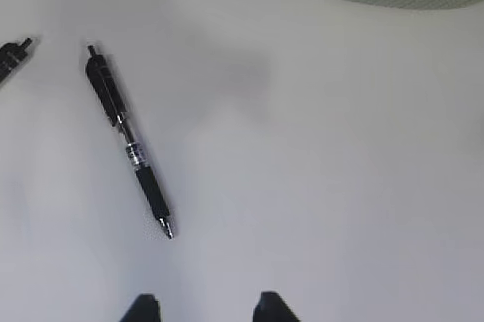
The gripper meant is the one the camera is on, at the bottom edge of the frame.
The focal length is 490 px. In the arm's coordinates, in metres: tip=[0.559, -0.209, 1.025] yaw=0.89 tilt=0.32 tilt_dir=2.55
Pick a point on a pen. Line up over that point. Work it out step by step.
Pen: pixel (99, 73)
Spot straight below the gripper: (207, 206)
Offset right in the picture ≈ -0.076 m
Offset up in the picture ≈ 0.093 m
Picture right, in the arm's axes = (cos(yaw), sin(yaw)) = (cos(0.89), sin(0.89)) = (0.629, 0.777)
Picture up, in the arm's axes = (-sin(yaw), cos(yaw)) = (-0.777, 0.629)
Move = offset right × picture right + offset up × picture up = -0.076 × (0.629, 0.777) + 0.093 × (-0.777, 0.629) = (-0.120, -0.001) m
Target = tip + move = (0.559, -0.209) + (-0.120, -0.001) = (0.439, -0.210) m
Length of the move = √((-0.120)² + (-0.001)²) = 0.120 m
Lined up before the move (within 0.02 m)? 0.120 ≥ 0.02, so no
